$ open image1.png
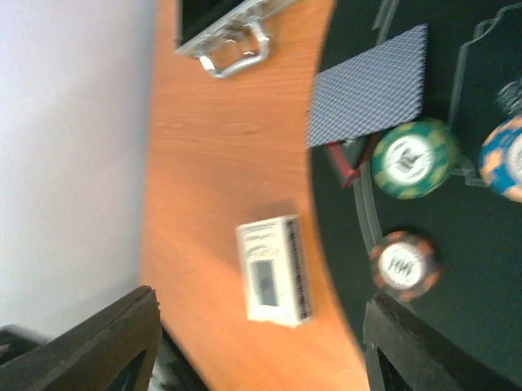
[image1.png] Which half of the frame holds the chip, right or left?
right
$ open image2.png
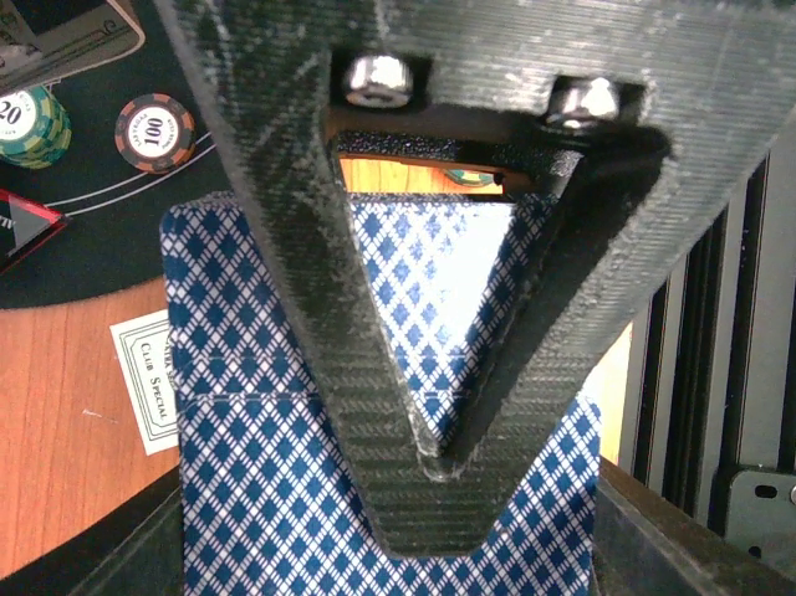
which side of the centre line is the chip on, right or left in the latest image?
left
